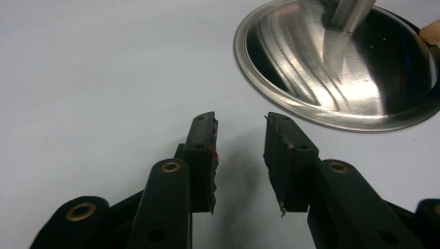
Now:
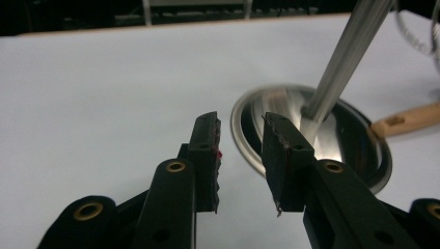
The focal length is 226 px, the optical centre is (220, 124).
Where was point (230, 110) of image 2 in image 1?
[233, 34]
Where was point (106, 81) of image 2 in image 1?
[76, 19]
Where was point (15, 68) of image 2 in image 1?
out of view
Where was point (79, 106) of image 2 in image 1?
[45, 51]
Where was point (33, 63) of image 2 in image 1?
out of view
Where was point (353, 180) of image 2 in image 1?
on the gripper
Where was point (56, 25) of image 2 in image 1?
out of view
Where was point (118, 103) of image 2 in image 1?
[93, 42]
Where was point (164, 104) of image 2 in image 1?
[149, 37]
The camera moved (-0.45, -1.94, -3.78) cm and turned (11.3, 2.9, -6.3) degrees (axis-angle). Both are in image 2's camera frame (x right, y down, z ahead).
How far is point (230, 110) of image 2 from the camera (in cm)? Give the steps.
Same point in image 1: (233, 34)
Lens distortion: small
Without the rotation = (233, 34) rotated by (-11.3, -2.9, 6.3) degrees = (228, 84)
Shift in y = 84 - 110 = -26 px
Pixels from centre = 84 - 124 = -40 px
Depth = (focal length · move down - pixels from centre · move ahead) / shift = (226 · (-1.94) - (-40) · (-3.78)) / (-26) = (-438.44 - 151.2) / (-26) = -589.64 / (-26) = 22.7 cm
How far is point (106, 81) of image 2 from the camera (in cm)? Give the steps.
Same point in image 1: (76, 19)
Lens distortion: small
Without the rotation = (76, 19) rotated by (-11.3, -2.9, 6.3) degrees = (81, 52)
Shift in y = 52 - 81 = -29 px
Pixels from centre = 52 - 124 = -72 px
Depth = (focal length · move down - pixels from centre · move ahead) / shift = (226 · (-1.94) - (-72) · (-3.78)) / (-29) = (-438.44 - 272.16) / (-29) = -710.6 / (-29) = 24.5 cm
